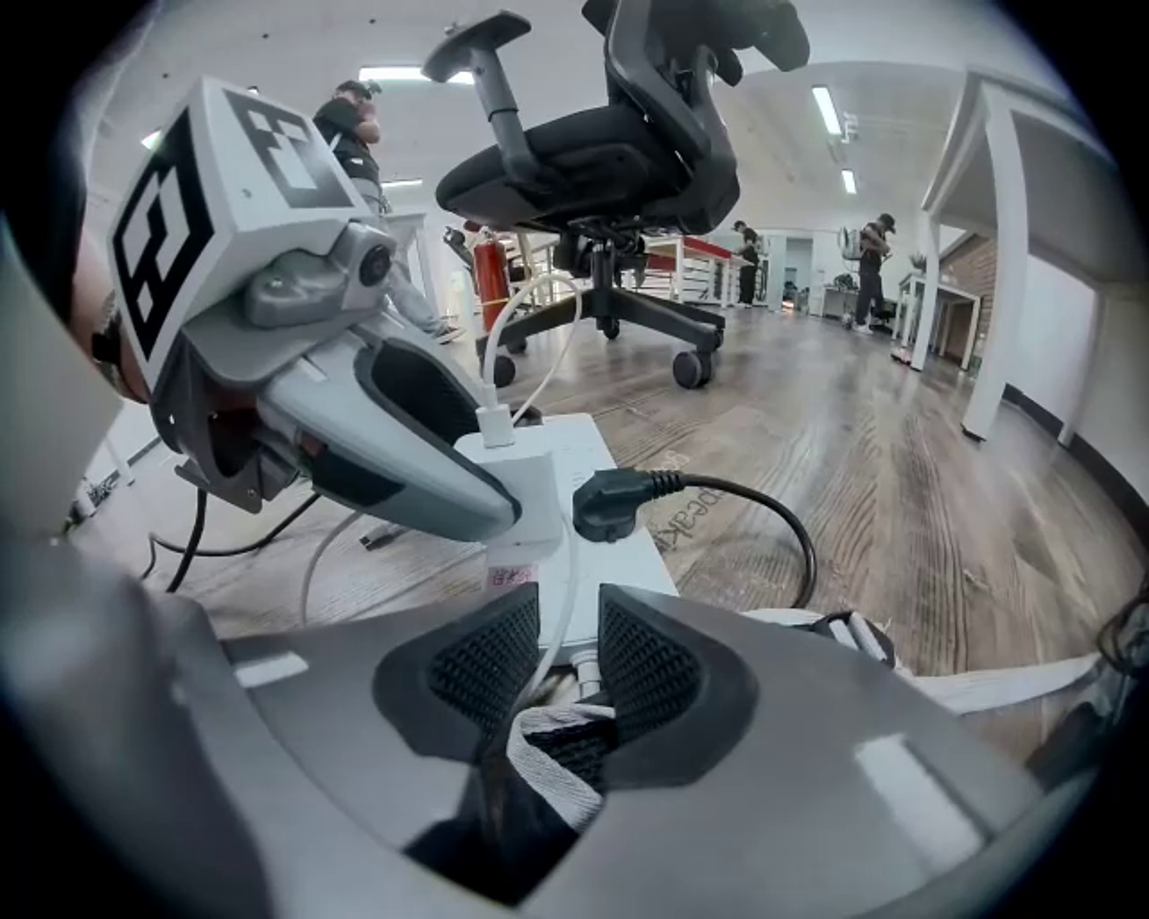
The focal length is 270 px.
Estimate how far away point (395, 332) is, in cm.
10.9
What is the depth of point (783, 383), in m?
0.44
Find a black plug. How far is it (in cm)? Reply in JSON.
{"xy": [607, 503], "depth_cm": 12.8}
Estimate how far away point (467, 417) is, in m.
0.14
